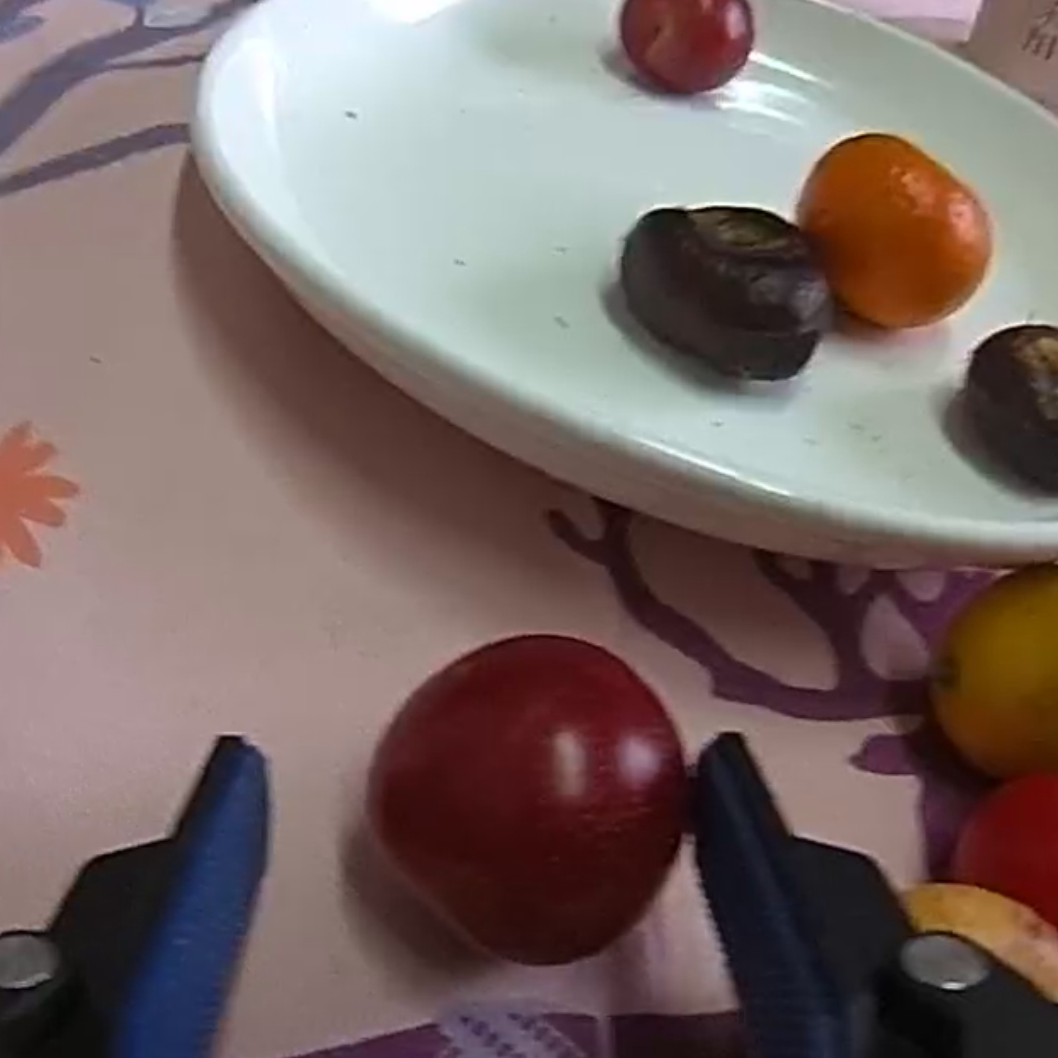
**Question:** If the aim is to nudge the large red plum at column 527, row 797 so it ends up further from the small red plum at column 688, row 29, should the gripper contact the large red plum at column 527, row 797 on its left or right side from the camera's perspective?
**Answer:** right

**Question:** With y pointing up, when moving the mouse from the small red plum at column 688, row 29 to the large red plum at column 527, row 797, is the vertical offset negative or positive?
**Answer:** negative

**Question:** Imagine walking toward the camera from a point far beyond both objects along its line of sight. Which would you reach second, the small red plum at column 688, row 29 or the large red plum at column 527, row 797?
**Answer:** the large red plum

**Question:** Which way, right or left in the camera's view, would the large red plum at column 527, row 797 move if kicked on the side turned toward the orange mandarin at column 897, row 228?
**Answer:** left

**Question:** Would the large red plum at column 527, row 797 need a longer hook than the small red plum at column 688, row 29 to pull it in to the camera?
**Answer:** no

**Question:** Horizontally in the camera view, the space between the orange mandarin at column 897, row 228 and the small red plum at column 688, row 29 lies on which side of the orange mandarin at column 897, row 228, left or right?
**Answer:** left

